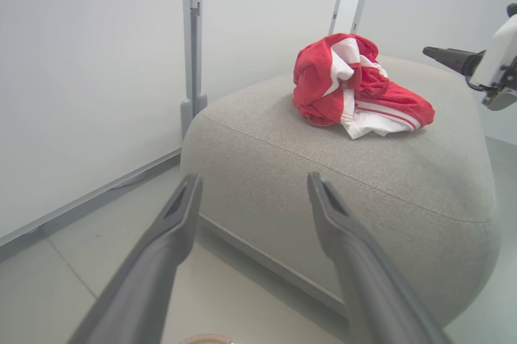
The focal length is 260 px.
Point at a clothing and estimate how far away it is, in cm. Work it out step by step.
Pixel: (347, 95)
Edge pixels: (308, 46), (388, 132)
Apparent size = √((388 - 308)² + (132 - 46)²) = 117 px
True size ≈ 19.1 cm
Depth = focal length · true size / apparent size = 260 · 19.1 / 117 = 42.4 cm
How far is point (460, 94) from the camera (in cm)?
72.9
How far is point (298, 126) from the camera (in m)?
0.47
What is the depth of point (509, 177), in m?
1.14
